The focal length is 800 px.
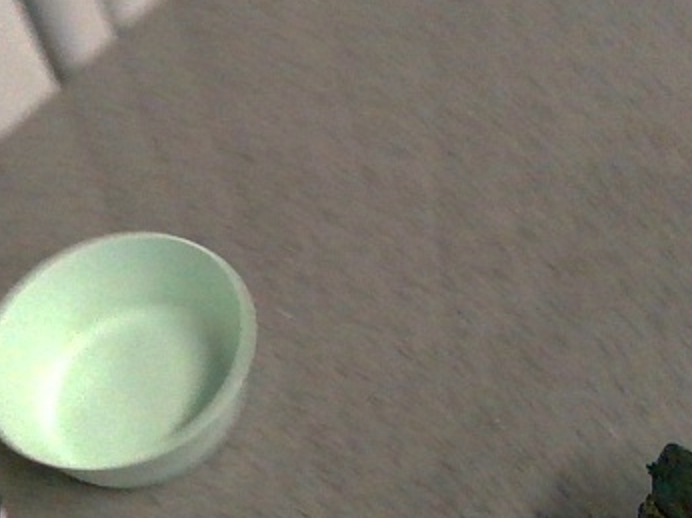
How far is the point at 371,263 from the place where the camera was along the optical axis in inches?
16.00

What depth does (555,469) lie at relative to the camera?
33.1cm

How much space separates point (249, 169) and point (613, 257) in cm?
19.7

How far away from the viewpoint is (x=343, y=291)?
396 mm

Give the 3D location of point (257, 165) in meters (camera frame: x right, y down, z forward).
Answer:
(-0.052, -0.054, 0.459)

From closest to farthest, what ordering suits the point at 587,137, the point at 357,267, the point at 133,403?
1. the point at 133,403
2. the point at 357,267
3. the point at 587,137

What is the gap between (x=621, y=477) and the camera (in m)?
0.328

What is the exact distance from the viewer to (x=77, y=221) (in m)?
0.440

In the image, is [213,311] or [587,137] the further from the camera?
[587,137]

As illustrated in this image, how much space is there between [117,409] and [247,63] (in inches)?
10.44

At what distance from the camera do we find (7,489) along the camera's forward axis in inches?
13.05

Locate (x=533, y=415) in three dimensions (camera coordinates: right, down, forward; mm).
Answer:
(77, 66, 347)

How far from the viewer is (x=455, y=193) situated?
0.434 meters

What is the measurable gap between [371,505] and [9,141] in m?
0.333

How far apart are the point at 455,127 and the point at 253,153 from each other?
11.6 centimetres

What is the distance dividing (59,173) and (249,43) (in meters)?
0.159

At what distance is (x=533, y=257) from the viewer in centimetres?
40.4

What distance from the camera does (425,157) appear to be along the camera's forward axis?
1.491 feet

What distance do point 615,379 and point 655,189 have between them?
0.118 metres

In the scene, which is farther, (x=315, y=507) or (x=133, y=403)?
(x=133, y=403)

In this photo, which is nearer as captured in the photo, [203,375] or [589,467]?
[589,467]

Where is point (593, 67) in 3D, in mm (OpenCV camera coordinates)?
(142, -112, 495)

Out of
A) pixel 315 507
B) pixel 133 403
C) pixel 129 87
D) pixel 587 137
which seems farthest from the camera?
pixel 129 87
